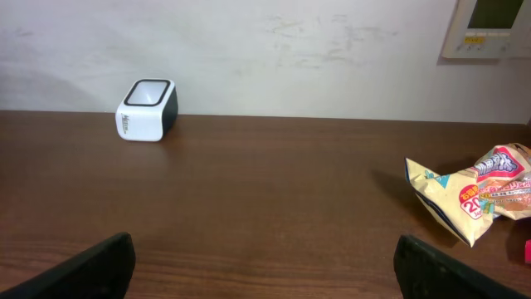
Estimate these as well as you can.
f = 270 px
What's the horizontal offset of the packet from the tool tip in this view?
Approximately 24.0cm right.

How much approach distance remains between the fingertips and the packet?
The packet: 18.3cm.

